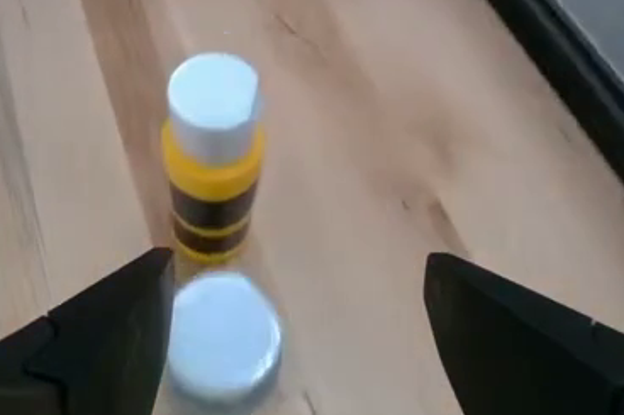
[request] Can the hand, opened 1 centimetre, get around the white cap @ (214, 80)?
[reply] no
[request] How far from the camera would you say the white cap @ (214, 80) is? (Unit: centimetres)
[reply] Close to 15.7 centimetres.
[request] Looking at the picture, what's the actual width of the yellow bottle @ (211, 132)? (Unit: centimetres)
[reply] Something like 3.1 centimetres.
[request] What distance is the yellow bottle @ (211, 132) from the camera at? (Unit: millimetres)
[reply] I'd estimate 153 millimetres.
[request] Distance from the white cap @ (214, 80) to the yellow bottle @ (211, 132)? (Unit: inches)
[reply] Around 0.6 inches, point to point.
